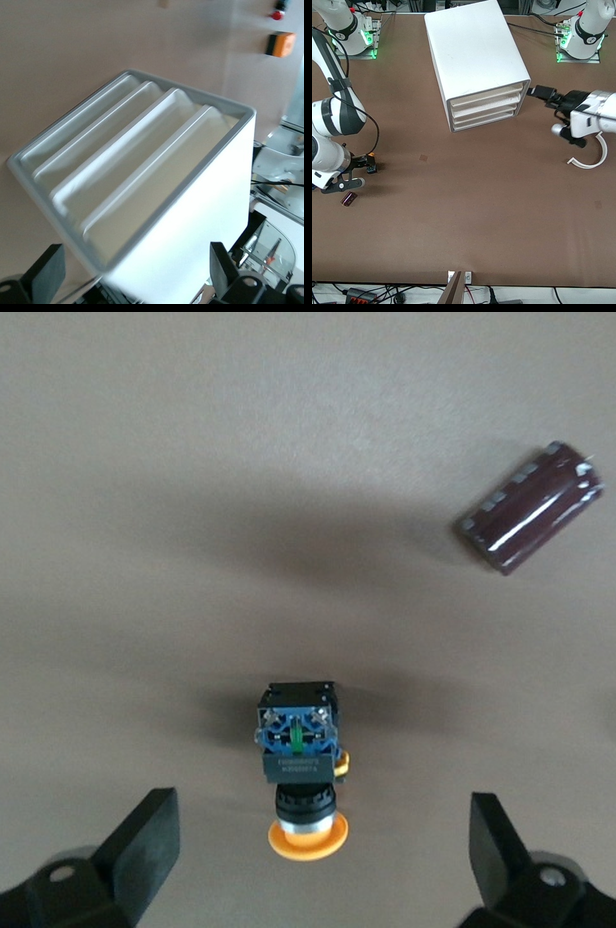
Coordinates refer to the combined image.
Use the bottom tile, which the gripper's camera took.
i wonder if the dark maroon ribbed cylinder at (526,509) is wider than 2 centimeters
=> Yes.
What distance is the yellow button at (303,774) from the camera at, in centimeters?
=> Approx. 22.4 centimeters.
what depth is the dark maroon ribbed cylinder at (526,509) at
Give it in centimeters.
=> Approx. 19.6 centimeters.
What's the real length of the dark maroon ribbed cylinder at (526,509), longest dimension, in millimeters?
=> Approx. 54 millimeters.
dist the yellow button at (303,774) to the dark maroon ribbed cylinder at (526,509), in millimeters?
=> Approx. 149 millimeters.
